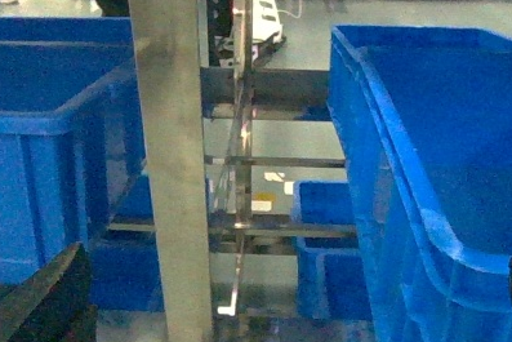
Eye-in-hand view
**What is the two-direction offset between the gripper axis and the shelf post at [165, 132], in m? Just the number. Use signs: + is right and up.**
(-0.068, -0.099)

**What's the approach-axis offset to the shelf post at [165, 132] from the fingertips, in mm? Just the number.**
208

